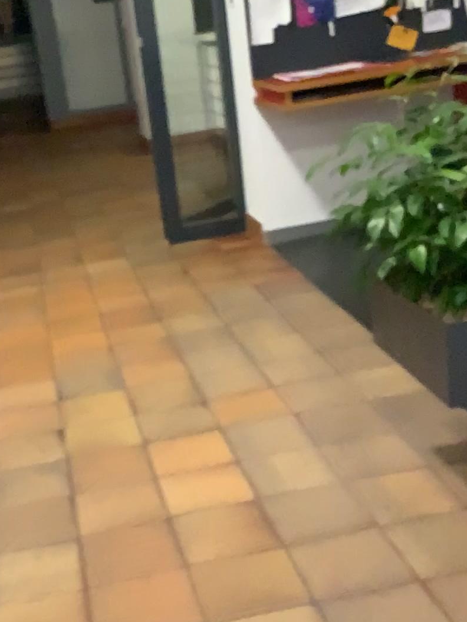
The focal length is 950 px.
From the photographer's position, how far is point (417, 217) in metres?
2.26

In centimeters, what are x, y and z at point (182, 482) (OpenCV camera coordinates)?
(-15, 50, 279)

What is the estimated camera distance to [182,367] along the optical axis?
3.66 meters

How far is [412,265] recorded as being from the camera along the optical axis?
225 cm

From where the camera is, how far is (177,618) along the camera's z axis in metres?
2.16

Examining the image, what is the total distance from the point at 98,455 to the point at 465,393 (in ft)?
4.03

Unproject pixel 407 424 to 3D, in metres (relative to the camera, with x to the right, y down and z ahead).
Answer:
(0.54, 0.35, 2.99)

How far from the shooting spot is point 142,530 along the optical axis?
2.54m

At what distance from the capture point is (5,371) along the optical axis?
12.5ft

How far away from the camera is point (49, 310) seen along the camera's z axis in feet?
14.8

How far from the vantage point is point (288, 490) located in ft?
8.76

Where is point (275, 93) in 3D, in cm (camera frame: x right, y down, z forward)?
(21, -109, 479)

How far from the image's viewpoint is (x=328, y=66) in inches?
191
